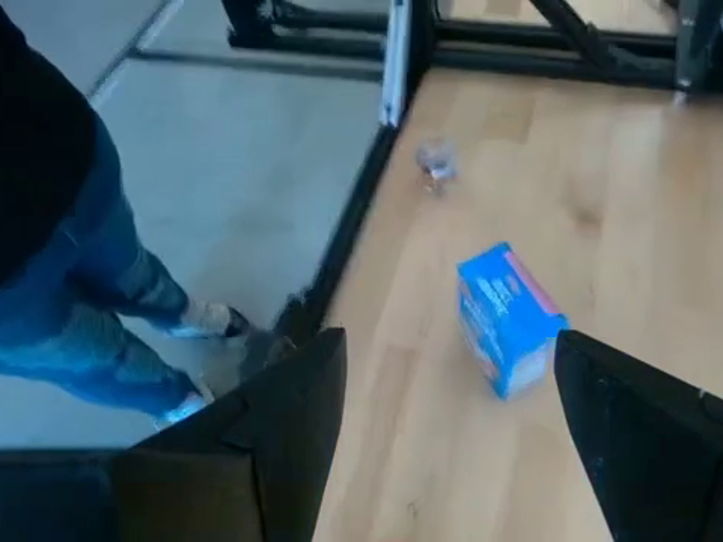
**To grab the box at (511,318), do I steer left or right? Reply in plain English.**
Easy: right.

**Along the line the hand is pointing, how far ahead of the fingertips does the box lie? Measure in meters. Reply in plain English.**
Around 0.185 meters forward.

